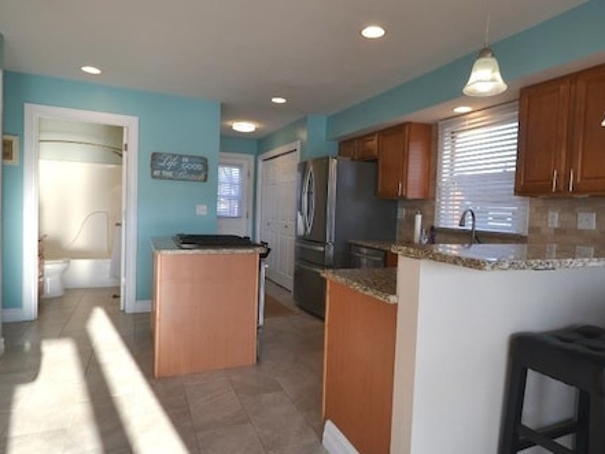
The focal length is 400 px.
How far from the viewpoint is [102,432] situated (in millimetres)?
2107

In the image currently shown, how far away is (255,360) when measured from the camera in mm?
3072

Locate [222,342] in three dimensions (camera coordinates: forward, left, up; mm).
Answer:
(2984, 576, -847)

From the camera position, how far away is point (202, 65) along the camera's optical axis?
3.40 metres

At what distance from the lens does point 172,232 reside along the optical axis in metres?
4.55

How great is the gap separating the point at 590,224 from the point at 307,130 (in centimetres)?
332

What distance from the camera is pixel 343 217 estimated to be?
161 inches

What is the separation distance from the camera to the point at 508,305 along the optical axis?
152cm

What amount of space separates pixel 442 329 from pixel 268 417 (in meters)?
1.31

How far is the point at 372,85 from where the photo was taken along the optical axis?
3685mm

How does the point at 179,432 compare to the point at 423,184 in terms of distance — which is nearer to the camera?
the point at 179,432

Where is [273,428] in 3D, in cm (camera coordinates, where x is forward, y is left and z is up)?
(215, 15, -108)

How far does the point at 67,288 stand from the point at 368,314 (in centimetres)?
505

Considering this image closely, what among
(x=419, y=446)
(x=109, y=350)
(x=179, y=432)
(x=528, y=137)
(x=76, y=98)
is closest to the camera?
(x=419, y=446)

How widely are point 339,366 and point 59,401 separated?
5.56 feet

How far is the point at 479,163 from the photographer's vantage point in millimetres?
3281

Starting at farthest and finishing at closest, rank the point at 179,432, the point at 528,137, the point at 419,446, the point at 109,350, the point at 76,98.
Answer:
the point at 76,98 > the point at 109,350 > the point at 528,137 > the point at 179,432 > the point at 419,446

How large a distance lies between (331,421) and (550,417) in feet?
3.30

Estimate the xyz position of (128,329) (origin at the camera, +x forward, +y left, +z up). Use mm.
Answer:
(3806, 1599, -952)

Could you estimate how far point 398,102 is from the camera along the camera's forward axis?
3.60 meters

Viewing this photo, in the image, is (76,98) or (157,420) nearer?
(157,420)

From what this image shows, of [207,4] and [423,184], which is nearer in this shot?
[207,4]

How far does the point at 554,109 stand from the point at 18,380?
12.6 ft
